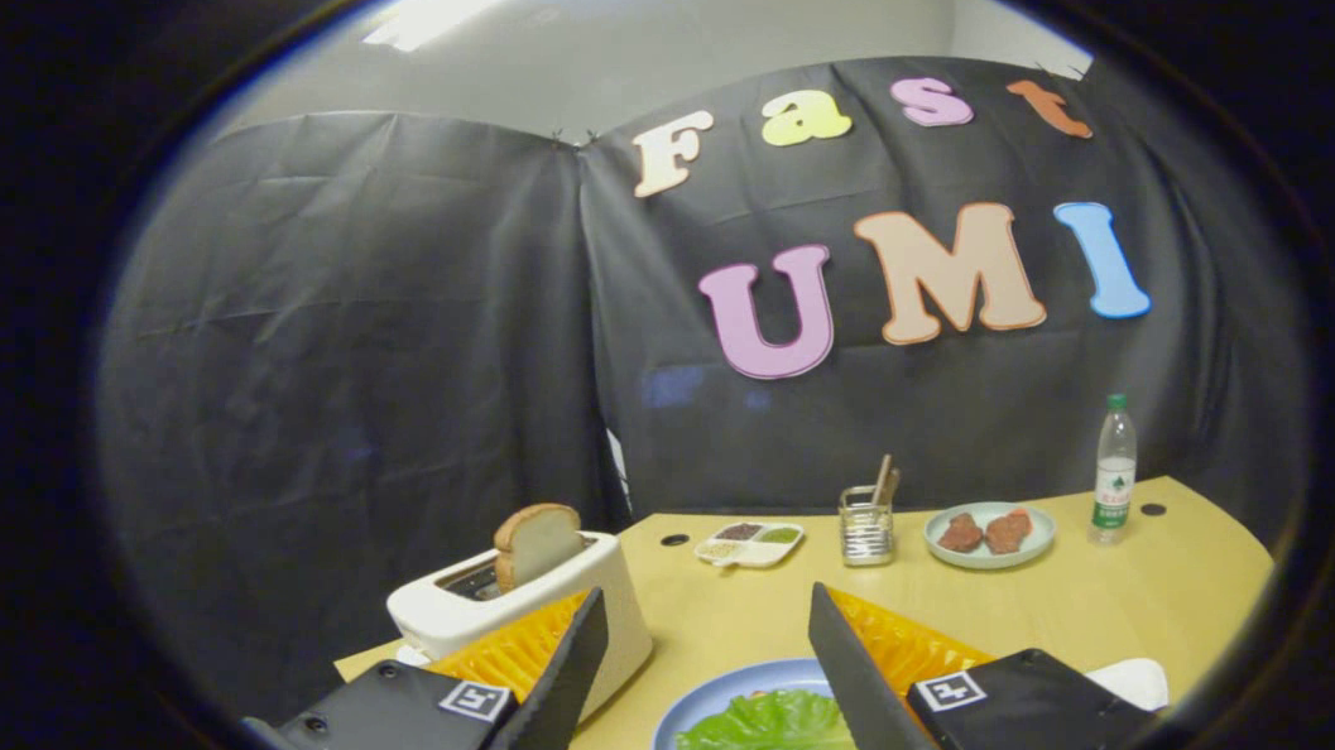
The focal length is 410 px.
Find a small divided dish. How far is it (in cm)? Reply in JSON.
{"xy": [749, 542], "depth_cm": 67.2}
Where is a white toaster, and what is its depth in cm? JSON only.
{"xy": [446, 609], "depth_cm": 22.0}
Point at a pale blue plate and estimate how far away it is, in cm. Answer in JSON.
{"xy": [783, 674], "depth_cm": 31.3}
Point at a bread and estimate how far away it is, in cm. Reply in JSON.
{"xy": [536, 535], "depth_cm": 29.7}
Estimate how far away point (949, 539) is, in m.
0.51
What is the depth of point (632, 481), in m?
1.08
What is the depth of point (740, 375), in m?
0.94
